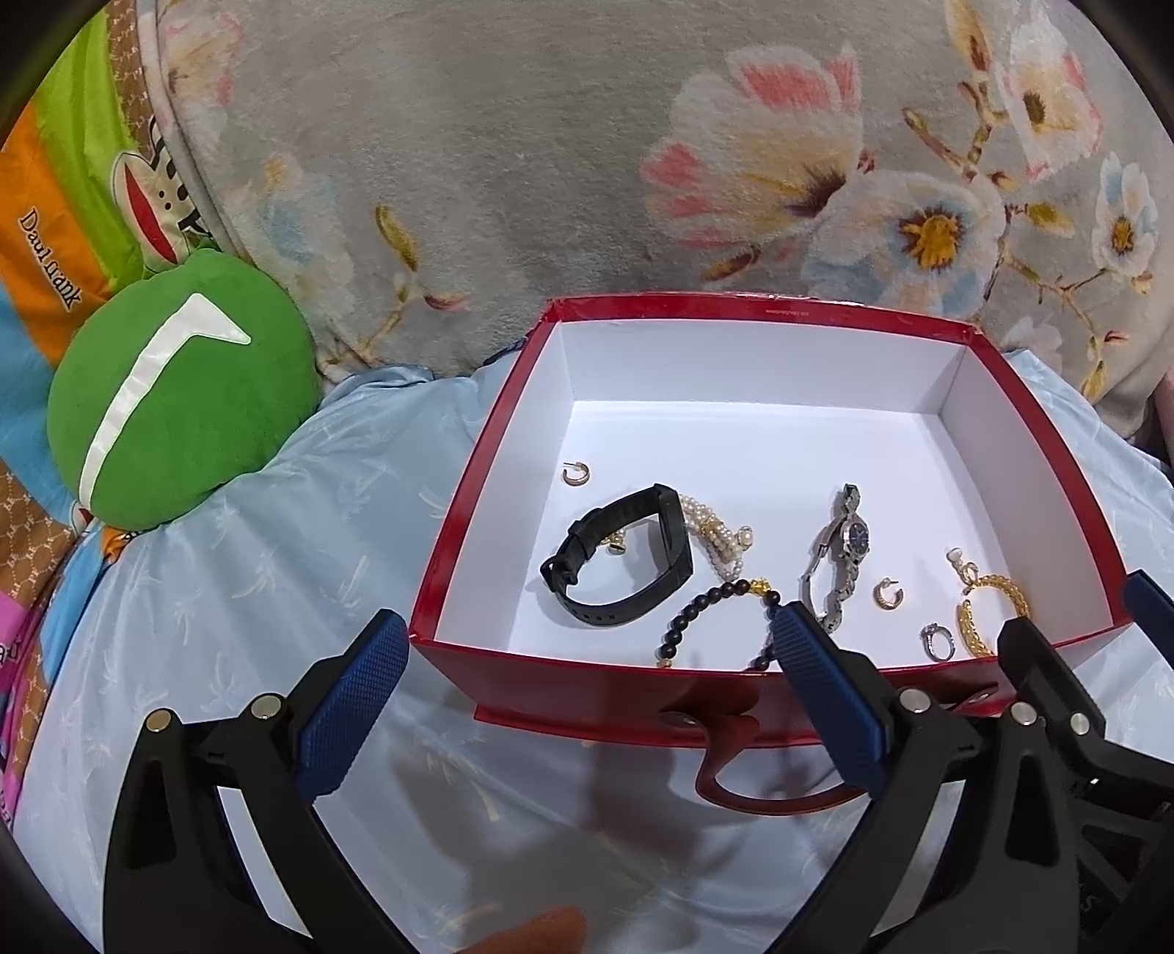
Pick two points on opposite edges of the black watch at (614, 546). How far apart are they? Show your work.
Real size ≈ 6.1 cm
Edges: (599, 508), (642, 615)
Size in pixels = √((642 − 599)² + (615 − 508)²) = 115 px
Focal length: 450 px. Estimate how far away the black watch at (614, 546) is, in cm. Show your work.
Depth = focal length × real size / size in pixels = 450 × 6.1 / 115 = 23.9 cm
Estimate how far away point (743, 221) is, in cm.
30.4
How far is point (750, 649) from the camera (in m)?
0.203
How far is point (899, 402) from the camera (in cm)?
29.5
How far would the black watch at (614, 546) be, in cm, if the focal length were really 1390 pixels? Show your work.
Depth = focal length × real size / size in pixels = 1390 × 6.1 / 115 = 73.7 cm
